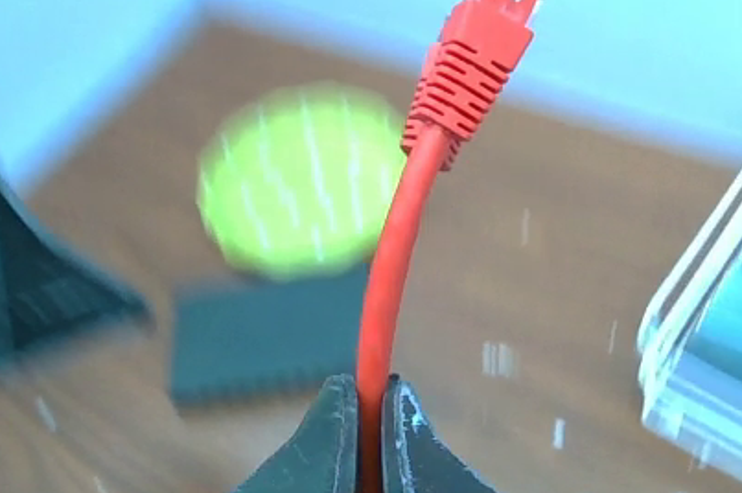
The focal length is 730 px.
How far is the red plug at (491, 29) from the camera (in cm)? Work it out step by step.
Physical size ~ 1.4 cm
Edges: (454, 9), (525, 48)
Apparent size = sqrt((525 - 454)**2 + (48 - 9)**2) = 81 px
Distance from the camera = focal length * physical size / apparent size = 730 * 1.4 / 81 = 12.6 cm
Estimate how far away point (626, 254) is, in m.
0.580
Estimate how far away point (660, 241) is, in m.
0.582
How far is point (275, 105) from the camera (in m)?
0.731
